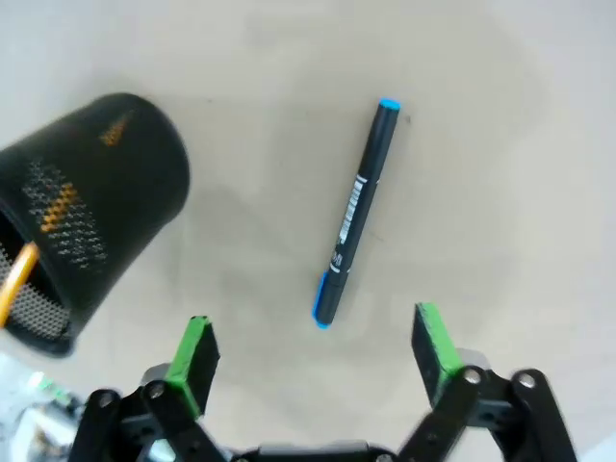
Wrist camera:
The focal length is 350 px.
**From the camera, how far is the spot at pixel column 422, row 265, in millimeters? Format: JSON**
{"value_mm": 179}

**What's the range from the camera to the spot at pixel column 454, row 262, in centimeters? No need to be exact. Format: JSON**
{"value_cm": 18}

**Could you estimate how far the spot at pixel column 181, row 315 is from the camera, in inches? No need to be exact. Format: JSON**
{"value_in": 9}

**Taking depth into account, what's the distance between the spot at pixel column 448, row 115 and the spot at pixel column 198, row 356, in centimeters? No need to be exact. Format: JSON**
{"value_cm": 14}

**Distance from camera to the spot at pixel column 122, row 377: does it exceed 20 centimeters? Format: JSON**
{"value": true}

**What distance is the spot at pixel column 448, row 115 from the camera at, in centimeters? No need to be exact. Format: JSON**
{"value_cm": 14}

